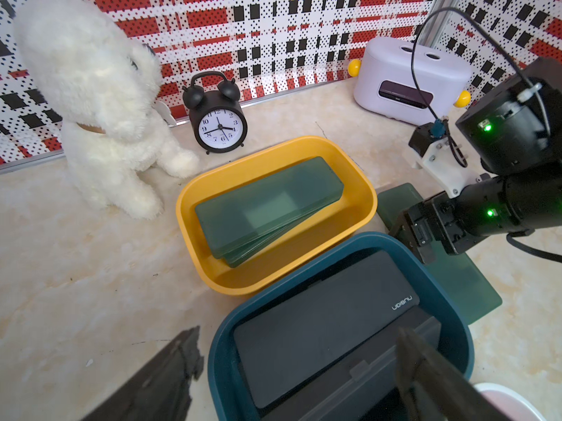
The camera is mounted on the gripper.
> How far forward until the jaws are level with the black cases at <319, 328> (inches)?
3.9
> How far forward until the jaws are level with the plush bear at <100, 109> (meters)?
0.176
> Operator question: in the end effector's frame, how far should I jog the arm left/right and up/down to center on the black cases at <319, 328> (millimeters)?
right: 25, down: 120
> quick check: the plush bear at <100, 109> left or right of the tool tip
left
